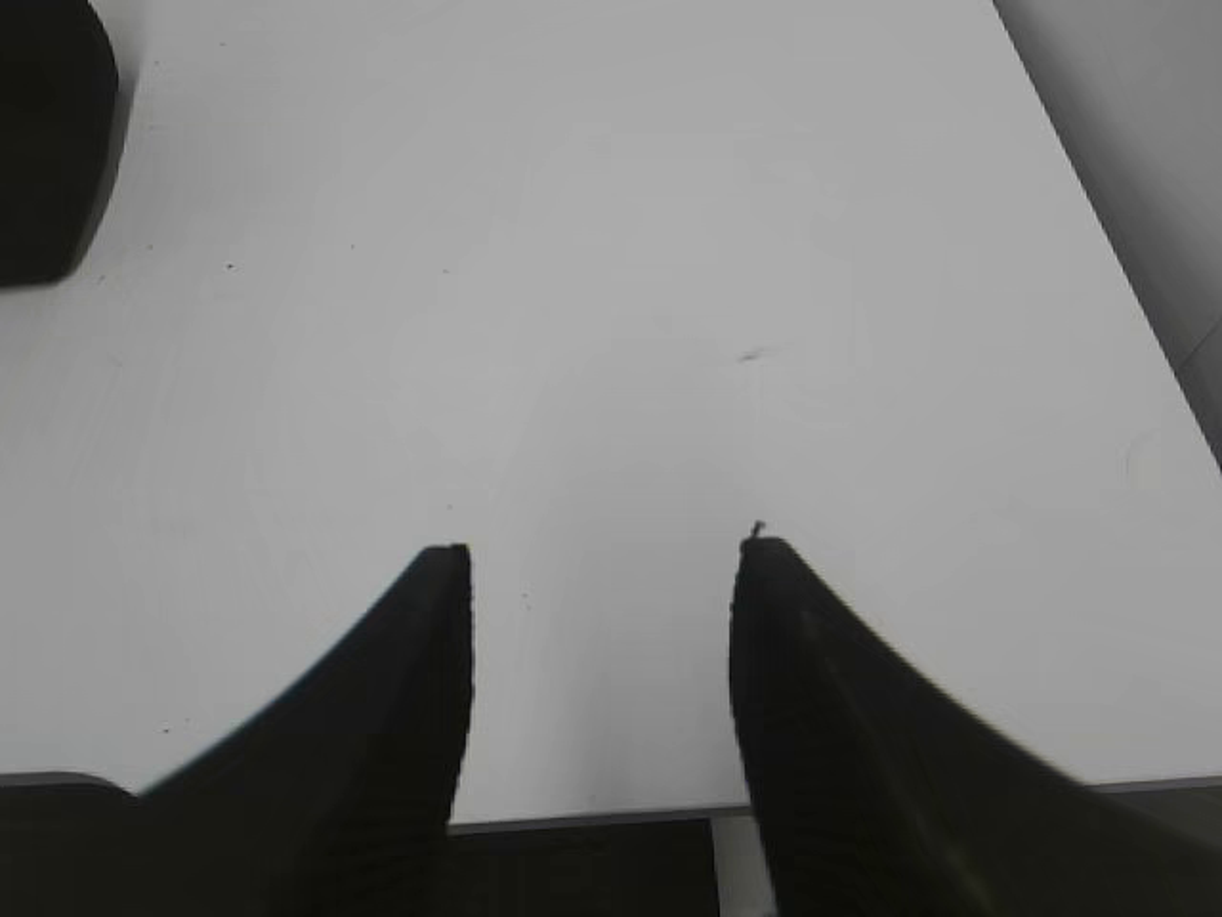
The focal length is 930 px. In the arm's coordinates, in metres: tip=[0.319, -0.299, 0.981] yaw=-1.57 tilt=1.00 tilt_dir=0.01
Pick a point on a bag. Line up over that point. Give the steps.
Bag: at (48, 136)
Where the gripper would land: (607, 856)
Offset right in the picture ≈ -0.224 m
Offset up in the picture ≈ 0.269 m
Picture right, in the arm's axes = (cos(yaw), sin(yaw)) = (cos(-1.57), sin(-1.57)) = (0.001, -1.000)
Picture up, in the arm's axes = (-sin(yaw), cos(yaw)) = (1.000, 0.001)
Move = offset right · picture right + offset up · picture up = -0.224 · (0.001, -1.000) + 0.269 · (1.000, 0.001) = (0.269, 0.224) m
New position = tip + move = (0.319, -0.299) + (0.269, 0.224) = (0.588, -0.075) m
Distance to move = √(0.269² + 0.224²) = 0.350 m
Lined up before moving (within 0.02 m)? 0.350 ≥ 0.02, so no
